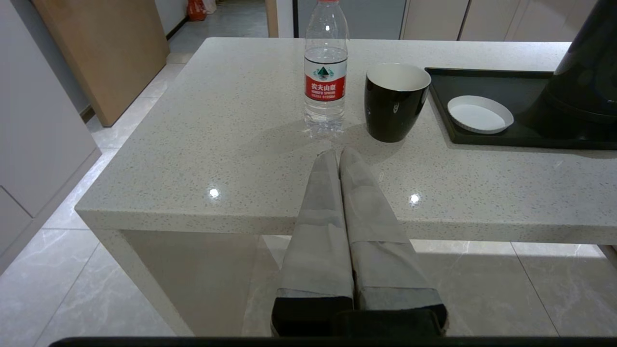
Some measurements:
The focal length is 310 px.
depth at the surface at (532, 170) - 0.448 meters.
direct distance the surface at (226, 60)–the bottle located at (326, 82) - 0.367 meters.
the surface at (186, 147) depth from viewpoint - 0.476 meters.
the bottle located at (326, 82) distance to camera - 0.444 meters.
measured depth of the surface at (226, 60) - 0.712 meters.
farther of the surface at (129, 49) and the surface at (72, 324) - The surface at (129, 49).
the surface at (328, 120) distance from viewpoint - 0.492 meters.
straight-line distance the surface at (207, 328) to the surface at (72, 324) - 0.658 meters.
